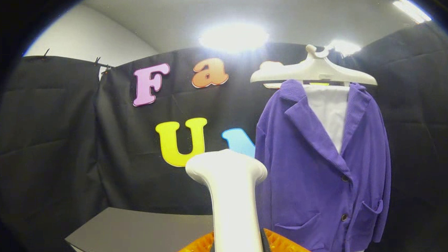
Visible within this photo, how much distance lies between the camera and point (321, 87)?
371 millimetres

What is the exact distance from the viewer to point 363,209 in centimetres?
25.9

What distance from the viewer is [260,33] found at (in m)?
2.325

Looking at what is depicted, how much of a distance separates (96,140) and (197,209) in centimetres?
82.1

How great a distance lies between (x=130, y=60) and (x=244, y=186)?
7.091 feet

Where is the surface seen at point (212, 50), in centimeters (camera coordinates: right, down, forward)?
(-9.0, -57.4, 103.5)

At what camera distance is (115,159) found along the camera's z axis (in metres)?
0.886

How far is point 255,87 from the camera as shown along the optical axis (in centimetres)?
98.1

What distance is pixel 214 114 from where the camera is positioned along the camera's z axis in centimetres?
97.4

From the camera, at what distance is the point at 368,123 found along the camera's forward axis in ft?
1.035

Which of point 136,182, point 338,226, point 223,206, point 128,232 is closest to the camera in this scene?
point 223,206

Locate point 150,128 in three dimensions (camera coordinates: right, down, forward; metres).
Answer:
(-0.428, 0.003, 0.944)

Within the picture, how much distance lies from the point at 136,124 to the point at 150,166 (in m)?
0.295

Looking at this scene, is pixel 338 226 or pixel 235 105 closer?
pixel 338 226

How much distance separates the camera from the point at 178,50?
103.8cm

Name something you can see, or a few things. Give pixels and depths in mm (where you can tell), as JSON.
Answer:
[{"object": "white garment steamer", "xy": [232, 209], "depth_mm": 113}, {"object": "grey table", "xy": [137, 235], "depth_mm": 338}, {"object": "white hanger", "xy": [313, 70]}, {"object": "purple jacket", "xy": [321, 171], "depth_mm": 329}, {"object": "white shirt", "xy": [331, 109], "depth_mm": 360}]

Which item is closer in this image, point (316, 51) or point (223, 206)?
point (223, 206)

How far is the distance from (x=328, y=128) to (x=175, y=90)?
2.857 feet
